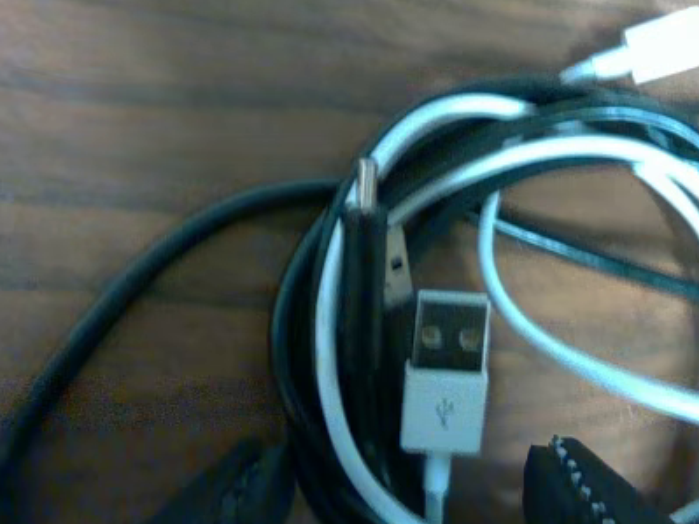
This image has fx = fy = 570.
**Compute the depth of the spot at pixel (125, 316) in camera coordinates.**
3.8 in

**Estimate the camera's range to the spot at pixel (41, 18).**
3.9 in

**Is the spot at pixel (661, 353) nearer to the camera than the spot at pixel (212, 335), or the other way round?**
the spot at pixel (212, 335)

